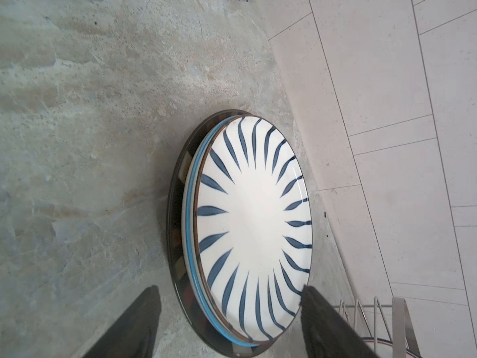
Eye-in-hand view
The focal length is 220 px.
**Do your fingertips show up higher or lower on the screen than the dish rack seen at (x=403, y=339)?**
In the photo, the fingertips appear higher than the dish rack seen at (x=403, y=339).

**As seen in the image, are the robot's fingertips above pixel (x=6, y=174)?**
No.

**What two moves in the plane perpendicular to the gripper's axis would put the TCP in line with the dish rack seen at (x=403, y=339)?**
Shift it 8.9 inches to the right and 8.7 inches down.

